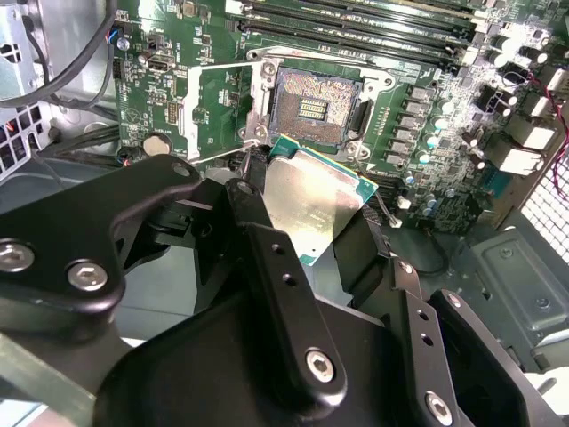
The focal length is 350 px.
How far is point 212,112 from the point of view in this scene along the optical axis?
260 mm

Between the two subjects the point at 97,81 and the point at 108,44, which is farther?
the point at 97,81

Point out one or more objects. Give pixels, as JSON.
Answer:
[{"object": "cpu cover", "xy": [191, 116]}]

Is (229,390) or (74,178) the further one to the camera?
(74,178)

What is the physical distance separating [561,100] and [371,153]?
0.13 metres

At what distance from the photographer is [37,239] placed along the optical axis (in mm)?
67

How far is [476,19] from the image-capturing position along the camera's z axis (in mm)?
211

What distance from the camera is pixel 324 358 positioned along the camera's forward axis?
0.07 metres

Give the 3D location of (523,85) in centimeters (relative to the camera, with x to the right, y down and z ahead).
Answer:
(16.5, -8.6, 23.9)

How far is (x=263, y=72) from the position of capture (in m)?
0.24

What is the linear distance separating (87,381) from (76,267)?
0.02 meters

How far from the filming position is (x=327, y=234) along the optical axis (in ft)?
0.51

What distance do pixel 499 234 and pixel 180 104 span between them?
0.26 metres

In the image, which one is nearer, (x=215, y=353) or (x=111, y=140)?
(x=215, y=353)

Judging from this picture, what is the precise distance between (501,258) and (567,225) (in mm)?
44

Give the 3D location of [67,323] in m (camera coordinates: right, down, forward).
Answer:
(-0.038, 0.020, 0.061)

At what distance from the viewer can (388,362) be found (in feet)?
0.27

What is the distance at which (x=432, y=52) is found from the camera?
0.755ft
